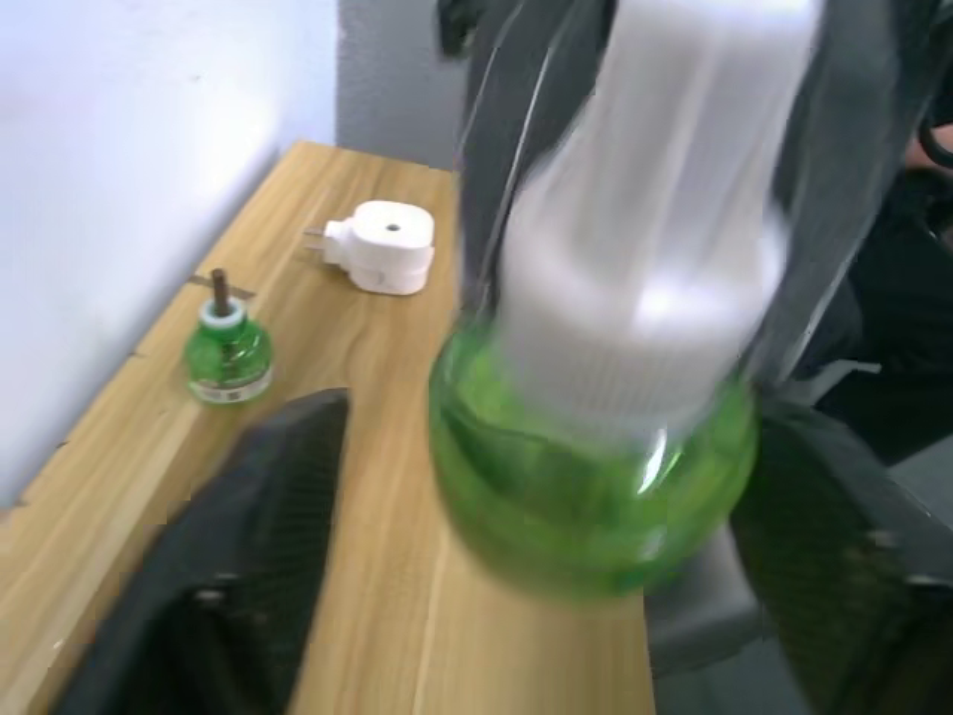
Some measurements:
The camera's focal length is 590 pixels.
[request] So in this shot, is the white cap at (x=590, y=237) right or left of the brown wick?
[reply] right
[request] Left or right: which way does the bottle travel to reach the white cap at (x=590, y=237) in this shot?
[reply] right
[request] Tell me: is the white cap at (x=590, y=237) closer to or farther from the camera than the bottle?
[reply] closer
